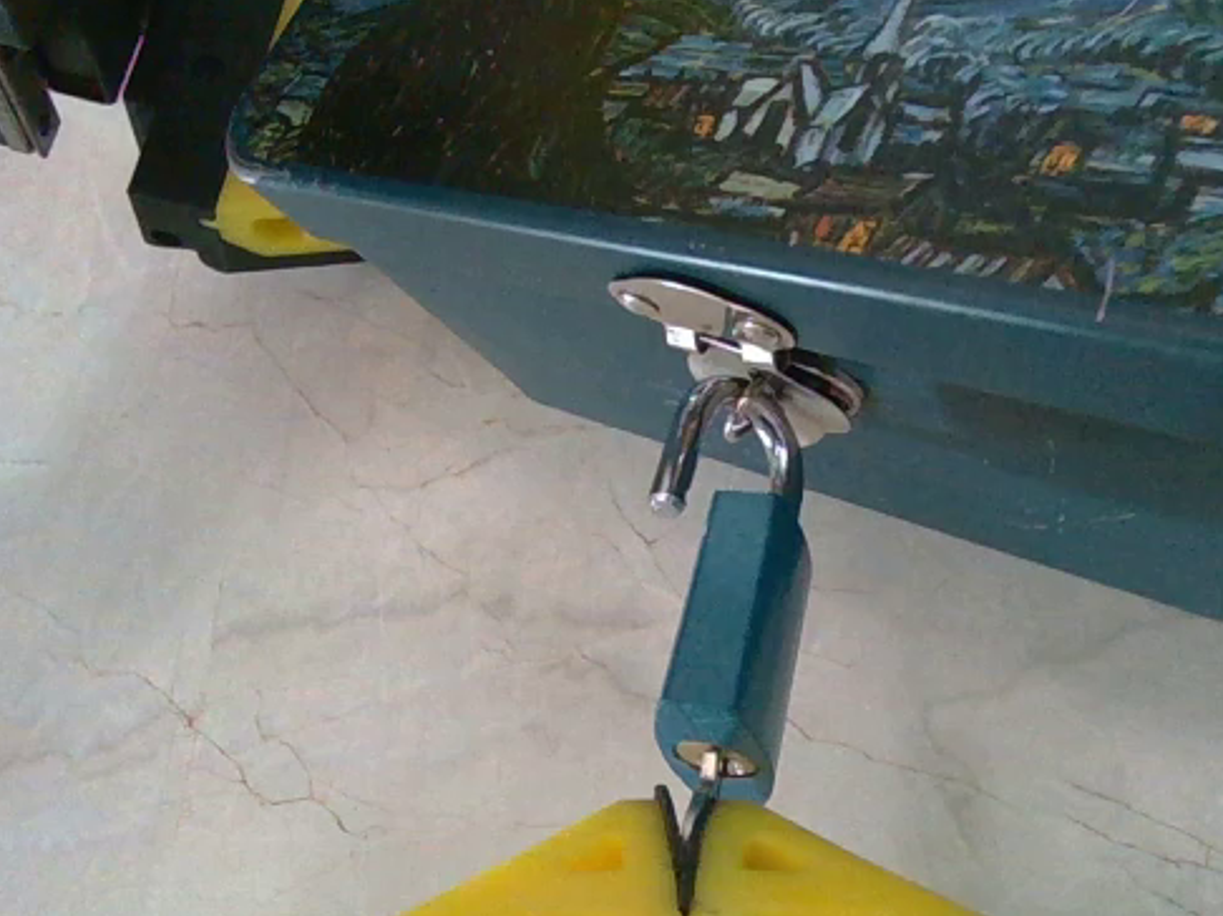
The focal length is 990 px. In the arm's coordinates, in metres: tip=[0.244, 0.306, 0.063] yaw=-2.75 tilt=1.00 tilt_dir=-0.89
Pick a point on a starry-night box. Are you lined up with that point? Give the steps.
Starry-night box: pixel (1010, 137)
Going straight down, the gripper lands at: (846, 908)
Error right in the image ≈ 0.041 m
Error up in the image ≈ 0.055 m
Image right, in the arm's axes = (cos(yaw), sin(yaw)) = (cos(-2.75), sin(-2.75)) = (-0.924, -0.382)
Image up, in the arm's axes = (-sin(yaw), cos(yaw)) = (0.382, -0.924)
Move = error right × image right + error up × image up = 0.041 × (-0.924, -0.382) + 0.055 × (0.382, -0.924) = (-0.017, -0.066) m
Target = tip + move = (0.244, 0.306) + (-0.017, -0.066) = (0.227, 0.240) m
Distance to move = √((-0.017)² + (-0.066)²) = 0.068 m
Lined up (within 0.02 m)? 0.068 ≥ 0.02, so no
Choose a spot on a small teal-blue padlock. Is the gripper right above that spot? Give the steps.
Small teal-blue padlock: pixel (731, 625)
Going straight down, the gripper lands at: (846, 908)
Error right in the image ≈ 0.008 m (measured parallel to the ground, though from here the point appears left of the landing spot)
Error up in the image ≈ 0.022 m
Image right, in the arm's axes = (cos(yaw), sin(yaw)) = (cos(-2.75), sin(-2.75)) = (-0.924, -0.382)
Image up, in the arm's axes = (-sin(yaw), cos(yaw)) = (0.382, -0.924)
Move = error right × image right + error up × image up = 0.008 × (-0.924, -0.382) + 0.022 × (0.382, -0.924) = (0.001, -0.023) m
Target = tip + move = (0.244, 0.306) + (0.001, -0.023) = (0.245, 0.283) m
Distance to move = √(0.001² + (-0.023)²) = 0.023 m
Lined up (within 0.02 m)? 0.023 ≥ 0.02, so no
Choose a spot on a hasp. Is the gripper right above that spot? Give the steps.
Hasp: pixel (731, 351)
Going straight down, the gripper lands at: (846, 908)
Error right in the image ≈ 0.008 m (measured parallel to the ground, though from here the point appears left of the landing spot)
Error up in the image ≈ 0.054 m
Image right, in the arm's axes = (cos(yaw), sin(yaw)) = (cos(-2.75), sin(-2.75)) = (-0.924, -0.382)
Image up, in the arm's axes = (-sin(yaw), cos(yaw)) = (0.382, -0.924)
Move = error right × image right + error up × image up = 0.008 × (-0.924, -0.382) + 0.054 × (0.382, -0.924) = (0.013, -0.053) m
Target = tip + move = (0.244, 0.306) + (0.013, -0.053) = (0.257, 0.253) m
Distance to move = √(0.013² + (-0.053)²) = 0.055 m
Lined up (within 0.02 m)? 0.055 ≥ 0.02, so no
